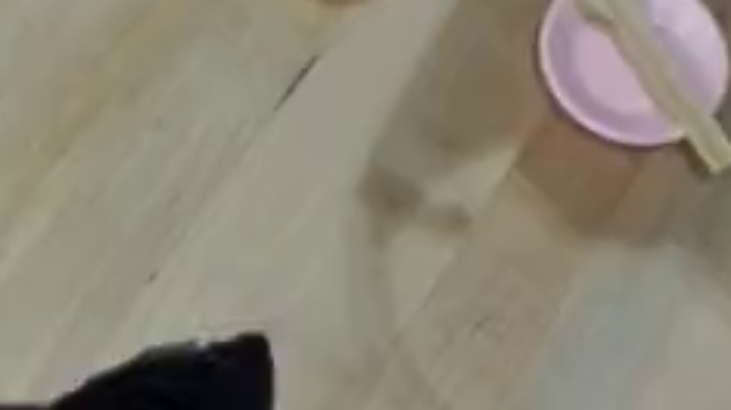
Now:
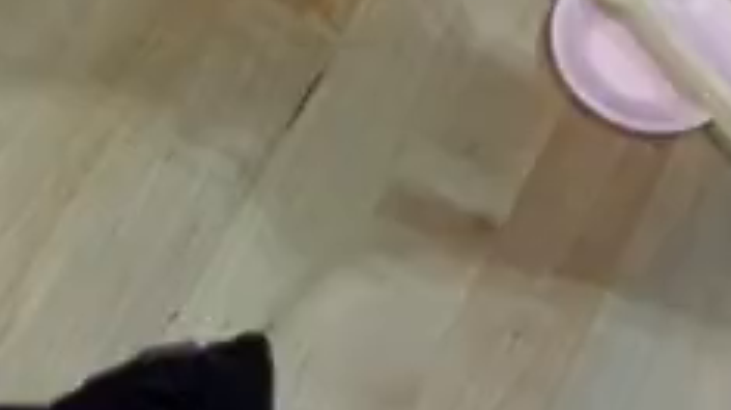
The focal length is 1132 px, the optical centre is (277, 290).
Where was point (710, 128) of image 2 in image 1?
[683, 145]
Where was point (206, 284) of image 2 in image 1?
[184, 251]
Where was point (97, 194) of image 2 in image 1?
[89, 154]
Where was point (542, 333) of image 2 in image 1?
[504, 328]
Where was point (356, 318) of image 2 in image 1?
[327, 296]
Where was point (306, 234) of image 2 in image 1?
[286, 212]
